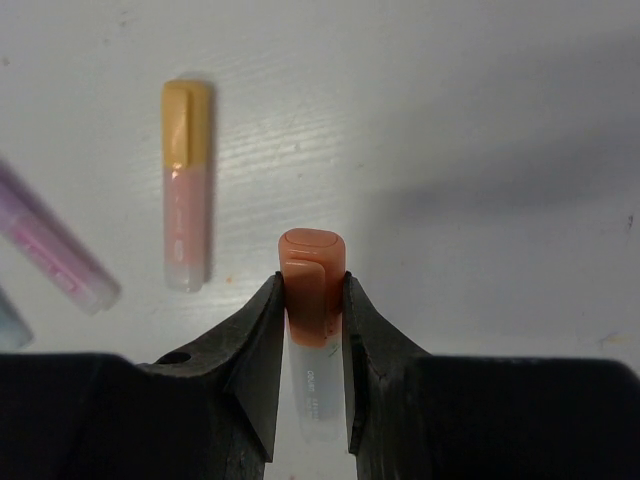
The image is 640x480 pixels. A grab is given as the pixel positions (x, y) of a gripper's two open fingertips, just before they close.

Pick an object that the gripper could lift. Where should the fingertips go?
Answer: [[151, 189], [225, 204]]

